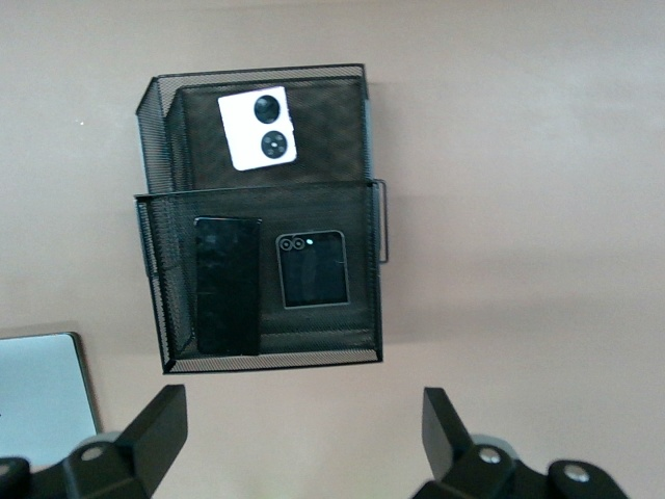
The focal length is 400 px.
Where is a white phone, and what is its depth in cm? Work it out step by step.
Position in the image: (258, 129)
Endpoints: (250, 91), (266, 165)
Size in the image = √((266 − 250)² + (165 − 91)²) = 76 px
True size ≈ 8.4 cm
Distance = focal length × true size ÷ size in the image = 400 × 8.4 ÷ 76 = 44.2 cm
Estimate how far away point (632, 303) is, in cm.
59.0
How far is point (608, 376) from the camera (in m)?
0.613
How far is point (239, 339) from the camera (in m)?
0.452
